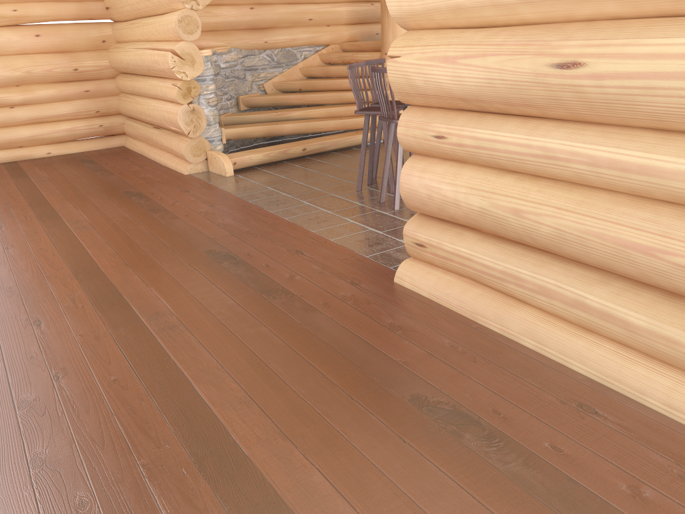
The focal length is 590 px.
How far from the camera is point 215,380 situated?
3.07 metres

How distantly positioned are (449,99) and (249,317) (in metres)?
1.79

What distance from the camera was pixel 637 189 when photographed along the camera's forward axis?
260 cm

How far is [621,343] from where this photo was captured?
2.86 m

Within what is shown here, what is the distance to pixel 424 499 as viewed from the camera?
2220 millimetres

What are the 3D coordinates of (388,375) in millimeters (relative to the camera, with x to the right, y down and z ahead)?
(234, 603, 3028)

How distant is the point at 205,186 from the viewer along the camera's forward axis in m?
7.06

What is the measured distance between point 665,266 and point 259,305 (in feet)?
7.78

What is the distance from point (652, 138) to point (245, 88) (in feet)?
24.6

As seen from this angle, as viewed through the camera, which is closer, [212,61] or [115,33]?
[212,61]

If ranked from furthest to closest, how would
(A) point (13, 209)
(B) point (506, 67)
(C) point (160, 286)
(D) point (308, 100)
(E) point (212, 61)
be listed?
1. (D) point (308, 100)
2. (E) point (212, 61)
3. (A) point (13, 209)
4. (C) point (160, 286)
5. (B) point (506, 67)

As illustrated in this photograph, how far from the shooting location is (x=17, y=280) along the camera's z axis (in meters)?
4.54

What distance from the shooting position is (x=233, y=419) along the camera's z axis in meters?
2.74

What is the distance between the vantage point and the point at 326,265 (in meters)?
4.48

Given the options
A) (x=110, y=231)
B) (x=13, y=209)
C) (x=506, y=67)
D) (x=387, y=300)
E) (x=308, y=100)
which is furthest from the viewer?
(x=308, y=100)

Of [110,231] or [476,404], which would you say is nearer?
[476,404]

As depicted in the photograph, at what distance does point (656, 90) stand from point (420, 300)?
6.21ft

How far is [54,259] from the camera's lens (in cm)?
494

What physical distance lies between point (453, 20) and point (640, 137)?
4.39ft

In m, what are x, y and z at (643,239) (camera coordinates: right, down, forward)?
(1.30, -0.08, 2.56)

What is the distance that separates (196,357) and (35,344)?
1.05 meters

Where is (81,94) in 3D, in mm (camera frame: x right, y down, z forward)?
(-4206, -2612, 9551)

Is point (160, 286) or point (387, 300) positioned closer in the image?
point (387, 300)
